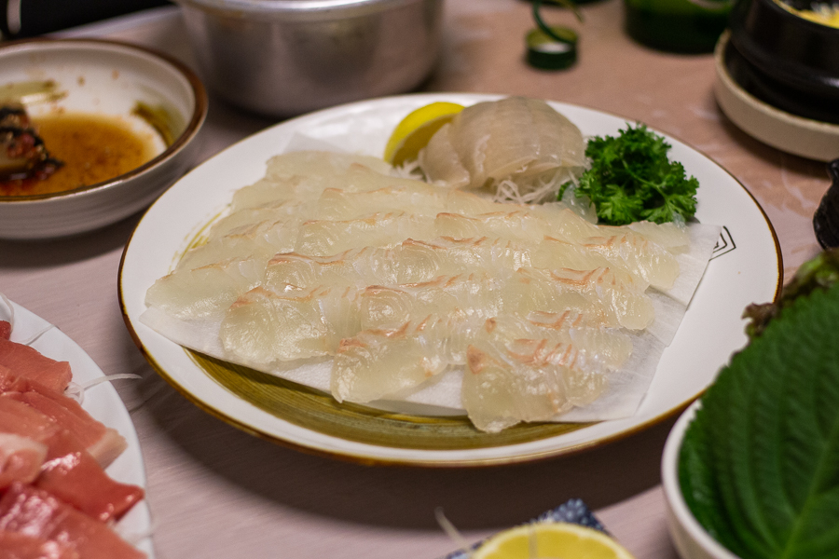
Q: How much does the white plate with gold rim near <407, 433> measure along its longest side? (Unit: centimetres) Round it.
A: 27 centimetres or so.
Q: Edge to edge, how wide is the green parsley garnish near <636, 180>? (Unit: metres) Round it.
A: Looks like 0.06 metres.
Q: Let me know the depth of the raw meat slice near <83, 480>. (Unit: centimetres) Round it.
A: I'd say 34 centimetres.
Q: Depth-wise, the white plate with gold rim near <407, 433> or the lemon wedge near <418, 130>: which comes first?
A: The nearer one is the white plate with gold rim.
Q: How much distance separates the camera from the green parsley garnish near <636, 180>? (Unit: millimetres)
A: 470 millimetres, roughly.
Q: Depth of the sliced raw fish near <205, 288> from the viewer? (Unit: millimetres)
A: 416 millimetres or so.
